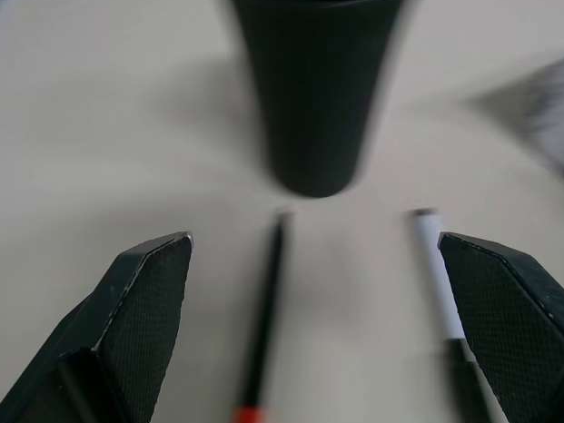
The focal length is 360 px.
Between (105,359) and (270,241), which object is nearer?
(105,359)

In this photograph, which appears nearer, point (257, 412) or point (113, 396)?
point (113, 396)

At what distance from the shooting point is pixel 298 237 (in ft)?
0.622

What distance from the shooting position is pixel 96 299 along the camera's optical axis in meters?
0.064

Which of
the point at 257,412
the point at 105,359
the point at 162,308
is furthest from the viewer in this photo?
the point at 257,412

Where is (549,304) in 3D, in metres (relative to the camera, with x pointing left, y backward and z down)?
(-0.048, -0.063, 0.017)

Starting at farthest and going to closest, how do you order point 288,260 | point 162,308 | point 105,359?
point 288,260 → point 162,308 → point 105,359

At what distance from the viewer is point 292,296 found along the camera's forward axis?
0.169m

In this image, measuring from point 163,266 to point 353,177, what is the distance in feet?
0.484

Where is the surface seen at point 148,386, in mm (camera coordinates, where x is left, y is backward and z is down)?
(26, -70, 35)

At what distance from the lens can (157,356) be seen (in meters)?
0.075

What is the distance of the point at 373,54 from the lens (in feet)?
0.446

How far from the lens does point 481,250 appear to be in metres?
0.082

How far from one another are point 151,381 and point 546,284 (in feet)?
0.261

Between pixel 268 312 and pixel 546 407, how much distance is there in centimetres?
11.6

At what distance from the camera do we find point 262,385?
144 millimetres

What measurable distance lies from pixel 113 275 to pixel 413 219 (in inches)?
6.36

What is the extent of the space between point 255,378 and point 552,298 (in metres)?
0.114

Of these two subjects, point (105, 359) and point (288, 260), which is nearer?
point (105, 359)

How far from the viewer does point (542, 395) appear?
61 millimetres

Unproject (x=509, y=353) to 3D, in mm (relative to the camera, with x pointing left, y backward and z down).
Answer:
(-45, -70, 28)

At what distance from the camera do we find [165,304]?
8.1 cm

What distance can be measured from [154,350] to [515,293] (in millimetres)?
73
